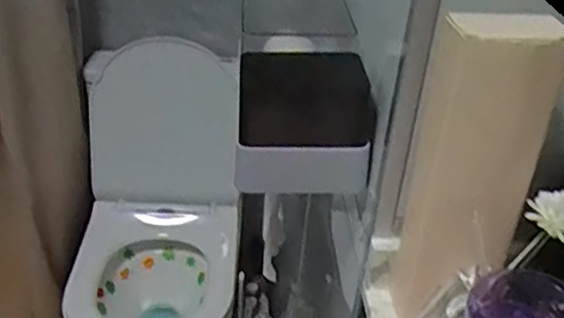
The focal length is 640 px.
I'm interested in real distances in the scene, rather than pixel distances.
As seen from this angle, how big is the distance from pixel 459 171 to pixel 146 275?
1.04 m

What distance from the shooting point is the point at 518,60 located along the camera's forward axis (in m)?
0.43

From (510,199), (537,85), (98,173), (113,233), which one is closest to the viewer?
(537,85)

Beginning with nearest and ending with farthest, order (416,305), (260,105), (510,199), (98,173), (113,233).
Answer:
(510,199) < (416,305) < (260,105) < (113,233) < (98,173)

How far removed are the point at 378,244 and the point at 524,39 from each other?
0.25 meters

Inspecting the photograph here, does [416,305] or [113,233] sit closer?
[416,305]

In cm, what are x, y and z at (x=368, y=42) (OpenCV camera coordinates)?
(8.7, -11.8, 64.6)

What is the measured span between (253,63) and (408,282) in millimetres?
269

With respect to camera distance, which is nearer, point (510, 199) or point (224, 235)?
point (510, 199)

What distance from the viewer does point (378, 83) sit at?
66.4 centimetres

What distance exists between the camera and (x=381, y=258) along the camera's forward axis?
603mm

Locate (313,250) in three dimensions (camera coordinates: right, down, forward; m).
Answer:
(0.062, 0.177, 1.249)

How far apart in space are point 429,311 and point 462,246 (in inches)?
2.91

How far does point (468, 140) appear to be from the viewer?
1.551 ft

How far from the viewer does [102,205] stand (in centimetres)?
143.1

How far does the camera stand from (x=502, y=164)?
1.579 feet

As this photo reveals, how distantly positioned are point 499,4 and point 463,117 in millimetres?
87

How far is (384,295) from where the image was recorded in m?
0.61

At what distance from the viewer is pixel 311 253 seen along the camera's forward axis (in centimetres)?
125.0

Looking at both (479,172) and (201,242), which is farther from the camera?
(201,242)

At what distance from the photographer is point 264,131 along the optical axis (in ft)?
2.60

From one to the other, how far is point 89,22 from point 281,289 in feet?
2.42

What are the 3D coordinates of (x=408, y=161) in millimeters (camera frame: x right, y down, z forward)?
(110, 2, 556)
